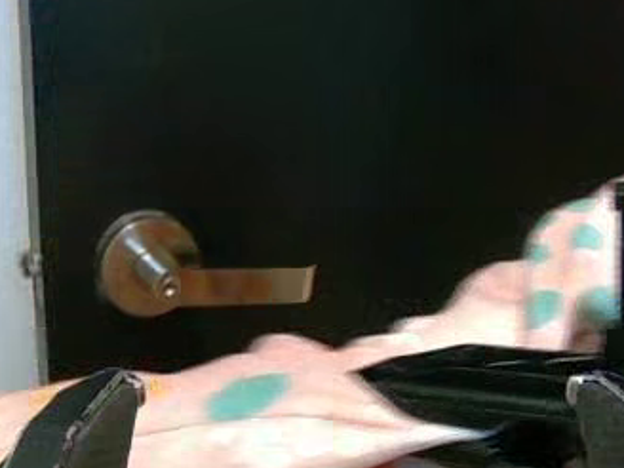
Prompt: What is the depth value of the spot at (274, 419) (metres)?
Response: 0.227 m

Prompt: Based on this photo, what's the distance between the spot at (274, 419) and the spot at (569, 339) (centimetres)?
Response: 9.8 cm

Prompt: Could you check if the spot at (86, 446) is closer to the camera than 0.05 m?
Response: No

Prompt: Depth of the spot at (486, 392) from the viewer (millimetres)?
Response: 215 mm

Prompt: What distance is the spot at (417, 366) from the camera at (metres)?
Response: 0.231 m

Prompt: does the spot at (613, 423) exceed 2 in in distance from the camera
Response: Yes

